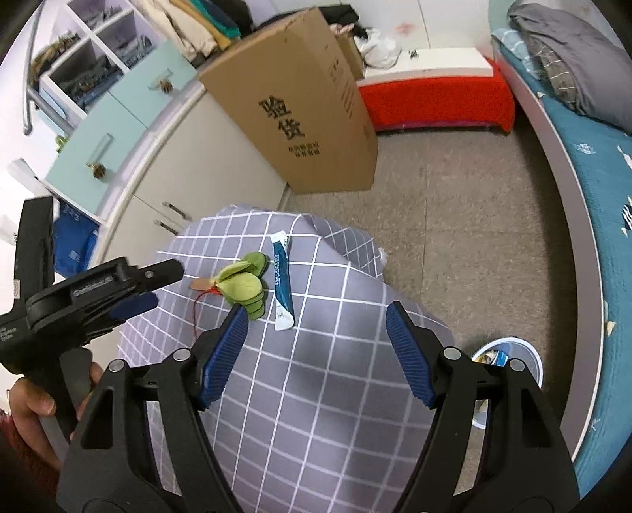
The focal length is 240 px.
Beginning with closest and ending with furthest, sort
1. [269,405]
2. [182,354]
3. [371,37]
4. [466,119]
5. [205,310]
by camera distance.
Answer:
[182,354]
[269,405]
[205,310]
[371,37]
[466,119]

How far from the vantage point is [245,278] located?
0.25 m

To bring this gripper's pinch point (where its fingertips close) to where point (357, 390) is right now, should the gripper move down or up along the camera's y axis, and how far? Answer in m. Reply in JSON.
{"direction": "down", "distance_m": 0.085}

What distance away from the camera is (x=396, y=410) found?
0.15 metres

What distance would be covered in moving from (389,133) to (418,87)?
1.253 feet

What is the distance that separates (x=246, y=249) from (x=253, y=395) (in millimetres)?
175

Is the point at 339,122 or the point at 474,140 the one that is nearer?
the point at 339,122

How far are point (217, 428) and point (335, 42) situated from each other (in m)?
1.14

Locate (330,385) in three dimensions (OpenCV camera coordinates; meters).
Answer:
(0.010, 0.123, 0.185)

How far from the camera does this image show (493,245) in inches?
30.14

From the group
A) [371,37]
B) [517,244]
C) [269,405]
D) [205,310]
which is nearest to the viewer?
[269,405]

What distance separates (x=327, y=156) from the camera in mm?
1002

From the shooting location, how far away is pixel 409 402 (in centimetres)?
15.1

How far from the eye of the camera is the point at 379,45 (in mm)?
839

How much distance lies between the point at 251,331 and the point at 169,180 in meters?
0.69

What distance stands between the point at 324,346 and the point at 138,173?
75.3 cm

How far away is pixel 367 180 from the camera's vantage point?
3.592ft

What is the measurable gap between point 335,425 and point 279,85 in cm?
88.1

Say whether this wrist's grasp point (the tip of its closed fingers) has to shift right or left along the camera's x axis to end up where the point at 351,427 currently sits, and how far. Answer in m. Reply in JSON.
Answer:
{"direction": "right", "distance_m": 0.026}

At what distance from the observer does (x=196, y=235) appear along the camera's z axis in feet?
1.20

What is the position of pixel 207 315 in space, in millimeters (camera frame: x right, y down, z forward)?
(-143, 93, 282)

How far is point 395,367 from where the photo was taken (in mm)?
170

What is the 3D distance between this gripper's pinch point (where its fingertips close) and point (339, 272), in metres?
0.10

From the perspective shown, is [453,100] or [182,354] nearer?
[182,354]

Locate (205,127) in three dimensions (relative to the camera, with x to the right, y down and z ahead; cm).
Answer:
(-43.5, -44.4, 78.9)

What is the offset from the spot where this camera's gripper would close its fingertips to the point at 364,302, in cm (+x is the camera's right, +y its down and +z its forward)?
(3.9, 1.6, 7.7)
